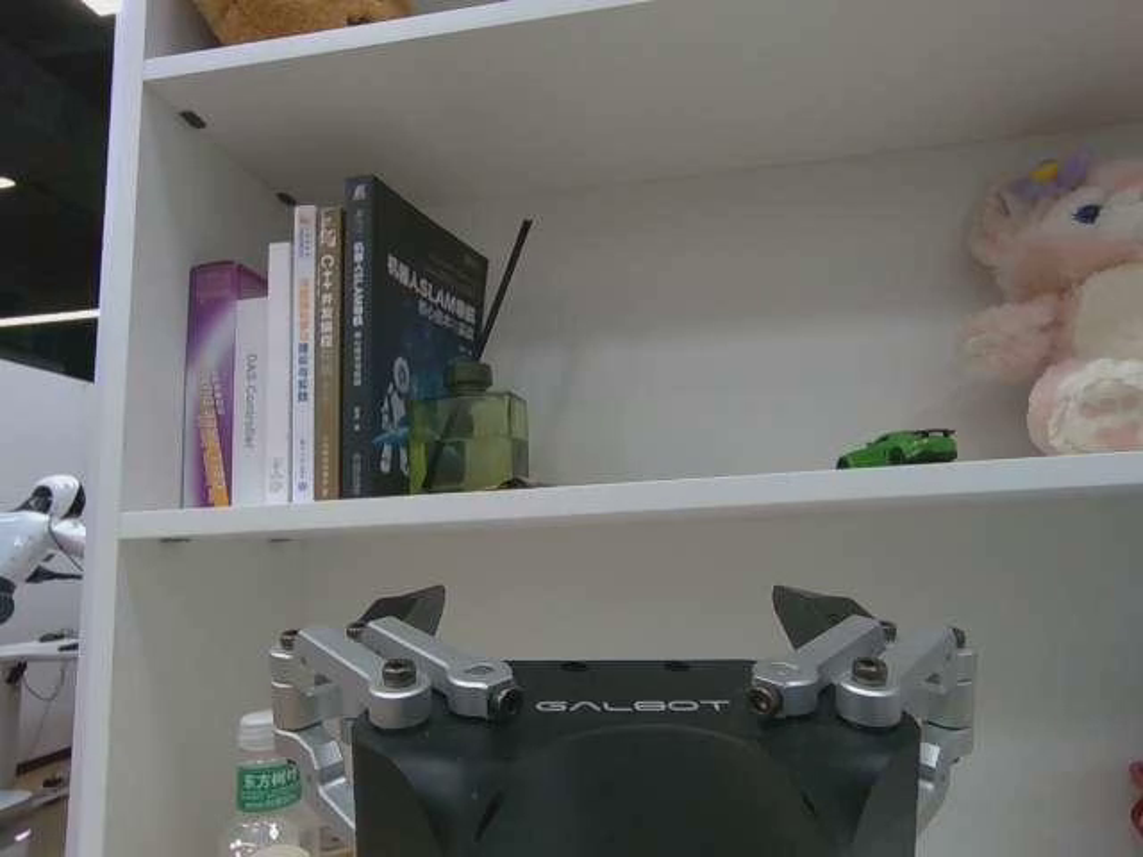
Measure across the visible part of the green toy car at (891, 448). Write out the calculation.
Physical span ≈ 6.0 cm
Edges: (855, 451), (956, 444)
Span in the image = √((956 - 855)² + (451 - 444)²) = 101 px
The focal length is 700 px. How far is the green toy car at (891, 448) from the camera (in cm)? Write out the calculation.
Distance from the camera = focal length × physical span / span in the image = 700 × 6.0 / 101 = 41.6 cm
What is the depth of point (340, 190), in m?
0.703
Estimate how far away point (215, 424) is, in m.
0.545
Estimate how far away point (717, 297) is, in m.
0.676
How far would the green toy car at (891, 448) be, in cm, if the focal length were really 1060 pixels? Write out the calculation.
Distance from the camera = focal length × physical span / span in the image = 1060 × 6.0 / 101 = 63.0 cm
